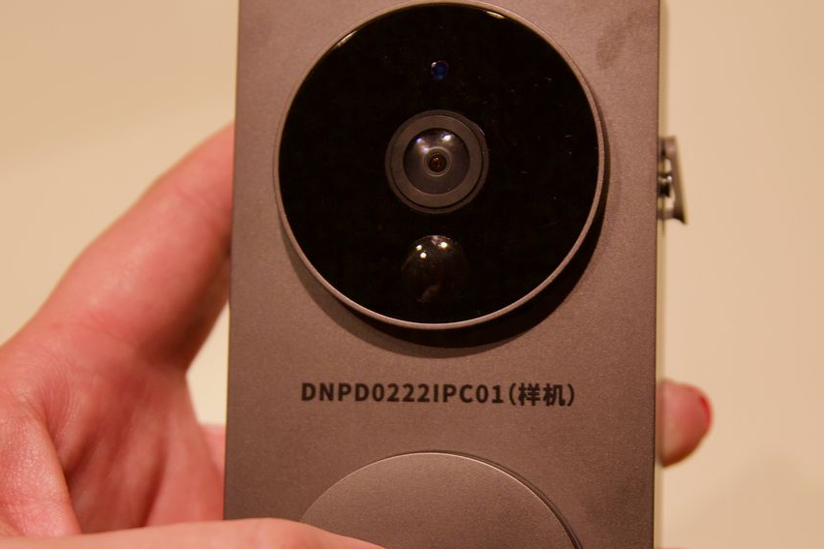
<question>what is distance between the gray camera device at x=455, y=415 and the camera lens at x=441, y=167
a: 67mm
b: 38mm
c: 119mm
d: 211mm</question>
<answer>b</answer>
<question>Not the pixel distance, the real one: how far is pixel x=88, y=313 from pixel x=402, y=151?
a: 36mm
b: 65mm
c: 116mm</question>
<answer>b</answer>
<question>How far is the gray camera device at x=455, y=415 from me, looking through this camera?
a: 131mm
b: 493mm
c: 254mm</question>
<answer>c</answer>
<question>Please determine how far apart pixel x=696, y=524 and pixel x=547, y=386 are.
a: 148mm
b: 75mm</question>
<answer>b</answer>
<question>Could you figure out which of pixel x=696, y=524 and the camera lens at x=441, y=167 is farther away?
a: the camera lens at x=441, y=167
b: pixel x=696, y=524</question>
<answer>b</answer>
